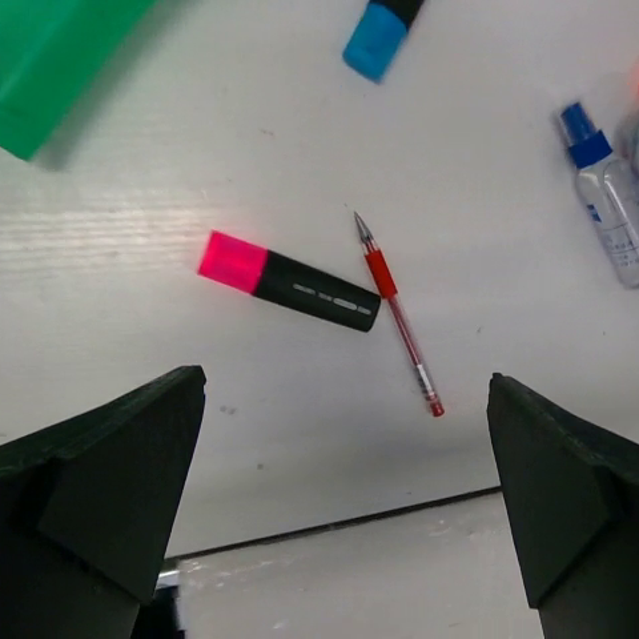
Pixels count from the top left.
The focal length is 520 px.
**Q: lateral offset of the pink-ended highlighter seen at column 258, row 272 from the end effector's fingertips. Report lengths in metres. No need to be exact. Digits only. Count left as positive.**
0.05

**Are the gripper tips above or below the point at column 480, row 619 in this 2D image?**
above

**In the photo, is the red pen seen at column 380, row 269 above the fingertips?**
yes

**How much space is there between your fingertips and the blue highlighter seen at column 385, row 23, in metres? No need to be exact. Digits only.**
0.23

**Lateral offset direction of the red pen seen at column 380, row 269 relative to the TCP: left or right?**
right

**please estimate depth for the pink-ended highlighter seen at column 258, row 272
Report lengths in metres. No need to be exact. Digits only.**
0.28

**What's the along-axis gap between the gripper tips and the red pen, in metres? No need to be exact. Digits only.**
0.14

